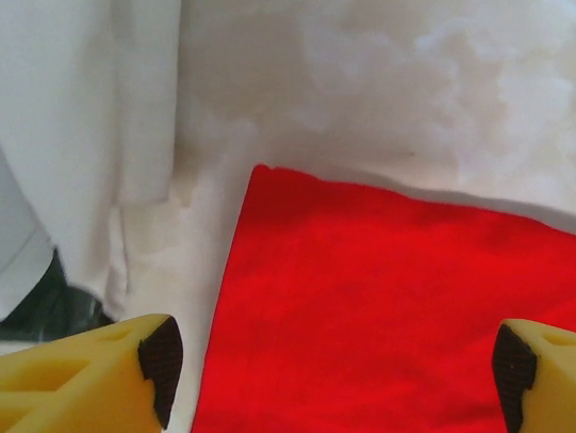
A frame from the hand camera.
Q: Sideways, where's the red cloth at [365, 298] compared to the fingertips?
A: right 1.0 cm
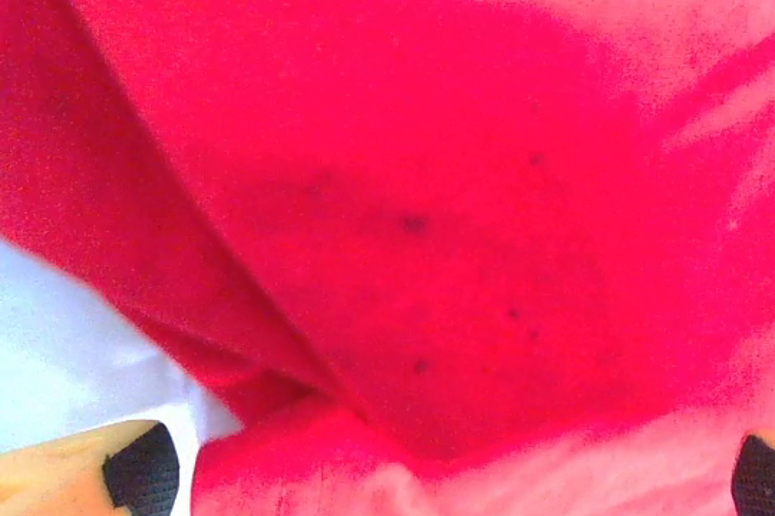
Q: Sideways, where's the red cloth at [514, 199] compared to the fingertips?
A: right 1.2 cm
